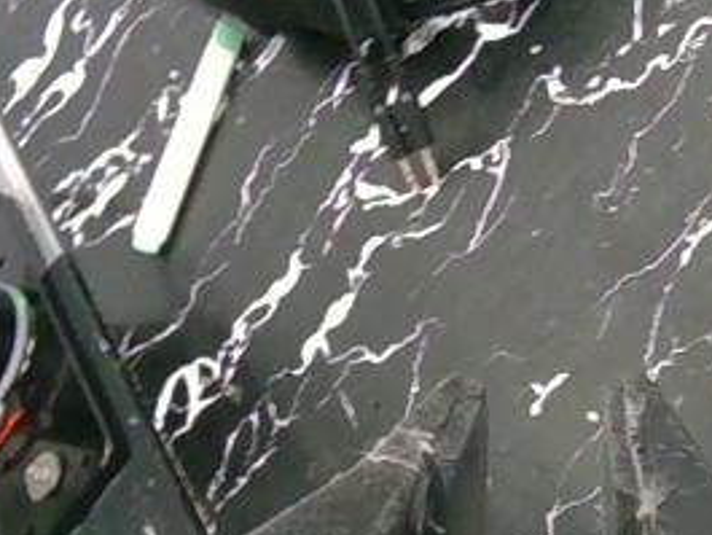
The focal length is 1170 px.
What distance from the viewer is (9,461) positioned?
538 mm

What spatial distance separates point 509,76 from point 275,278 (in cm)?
12.2

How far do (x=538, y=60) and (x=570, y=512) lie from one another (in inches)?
6.24

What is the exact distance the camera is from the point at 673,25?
36.6 centimetres

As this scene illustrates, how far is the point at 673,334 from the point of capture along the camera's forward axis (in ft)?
1.083

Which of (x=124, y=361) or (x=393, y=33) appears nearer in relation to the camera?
(x=393, y=33)

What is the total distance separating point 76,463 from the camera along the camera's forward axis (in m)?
0.504

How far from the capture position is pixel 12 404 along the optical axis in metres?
0.539

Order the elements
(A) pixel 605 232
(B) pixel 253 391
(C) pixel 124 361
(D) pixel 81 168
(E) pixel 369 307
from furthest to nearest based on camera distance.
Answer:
1. (D) pixel 81 168
2. (C) pixel 124 361
3. (B) pixel 253 391
4. (E) pixel 369 307
5. (A) pixel 605 232

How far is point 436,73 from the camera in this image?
1.435 ft

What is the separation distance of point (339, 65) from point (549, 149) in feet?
0.400

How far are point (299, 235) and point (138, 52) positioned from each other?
17.6 cm

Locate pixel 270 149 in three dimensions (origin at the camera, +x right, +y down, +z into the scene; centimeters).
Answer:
(-3.3, -4.8, 49.1)

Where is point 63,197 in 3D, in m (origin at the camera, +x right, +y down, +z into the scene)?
(-0.134, -0.033, 0.590)

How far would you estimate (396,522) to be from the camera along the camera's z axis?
0.311 ft

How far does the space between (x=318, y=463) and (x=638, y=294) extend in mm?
134

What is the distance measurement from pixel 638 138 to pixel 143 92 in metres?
0.282

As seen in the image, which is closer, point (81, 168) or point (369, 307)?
point (369, 307)

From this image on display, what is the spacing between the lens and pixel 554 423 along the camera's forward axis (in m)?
0.350

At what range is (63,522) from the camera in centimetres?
50.1

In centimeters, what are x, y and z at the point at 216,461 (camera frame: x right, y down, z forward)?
(-4.9, 7.2, 45.3)

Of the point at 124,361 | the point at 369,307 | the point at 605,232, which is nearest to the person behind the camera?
the point at 605,232
